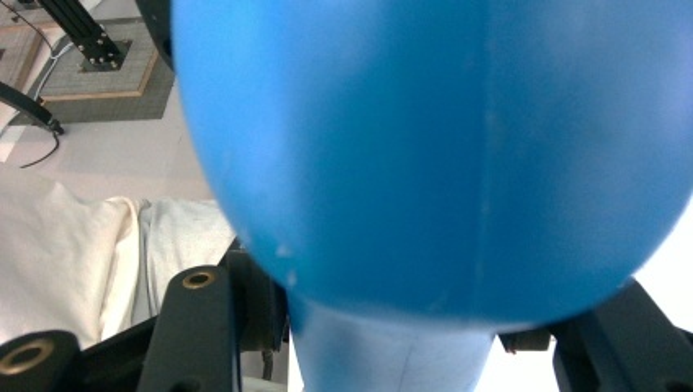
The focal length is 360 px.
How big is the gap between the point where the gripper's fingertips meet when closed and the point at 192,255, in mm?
373

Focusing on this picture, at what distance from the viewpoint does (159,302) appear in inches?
15.79

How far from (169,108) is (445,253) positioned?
1359 mm

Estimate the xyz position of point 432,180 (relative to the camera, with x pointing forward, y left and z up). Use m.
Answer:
(0.043, -0.011, 0.002)

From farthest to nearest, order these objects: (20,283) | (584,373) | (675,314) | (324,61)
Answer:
(20,283) > (675,314) > (584,373) > (324,61)

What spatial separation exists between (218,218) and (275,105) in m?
0.442

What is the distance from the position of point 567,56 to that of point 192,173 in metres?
1.155

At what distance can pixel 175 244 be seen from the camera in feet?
1.406

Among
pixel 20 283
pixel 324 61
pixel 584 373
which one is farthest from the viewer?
pixel 20 283

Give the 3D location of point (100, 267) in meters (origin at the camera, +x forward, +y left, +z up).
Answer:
(0.375, 0.260, -0.075)

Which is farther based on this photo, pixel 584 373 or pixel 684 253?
pixel 684 253

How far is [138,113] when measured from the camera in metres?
1.223

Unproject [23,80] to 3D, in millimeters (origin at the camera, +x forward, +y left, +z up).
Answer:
(1315, 1198, 432)

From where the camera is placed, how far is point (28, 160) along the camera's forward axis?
1.155 meters

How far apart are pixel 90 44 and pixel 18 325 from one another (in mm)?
1299

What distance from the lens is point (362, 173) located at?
0.144ft

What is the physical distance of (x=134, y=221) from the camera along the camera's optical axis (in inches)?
17.02

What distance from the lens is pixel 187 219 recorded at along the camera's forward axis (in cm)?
45.4

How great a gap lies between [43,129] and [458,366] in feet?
5.150

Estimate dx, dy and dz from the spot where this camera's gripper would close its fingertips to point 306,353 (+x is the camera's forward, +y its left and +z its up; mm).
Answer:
(-19, 19, -33)

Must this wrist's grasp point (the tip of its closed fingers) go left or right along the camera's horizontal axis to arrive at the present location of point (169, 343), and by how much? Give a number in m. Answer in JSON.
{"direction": "left", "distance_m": 0.037}

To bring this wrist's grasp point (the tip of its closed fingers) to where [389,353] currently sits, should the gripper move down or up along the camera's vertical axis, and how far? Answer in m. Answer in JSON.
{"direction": "down", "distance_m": 0.024}

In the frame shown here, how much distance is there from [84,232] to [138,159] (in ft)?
2.779

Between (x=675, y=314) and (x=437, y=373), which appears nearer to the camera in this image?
(x=437, y=373)

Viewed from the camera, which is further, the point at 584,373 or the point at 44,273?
the point at 44,273

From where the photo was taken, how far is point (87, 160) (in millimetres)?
1140

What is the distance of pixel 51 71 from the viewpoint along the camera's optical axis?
1329mm
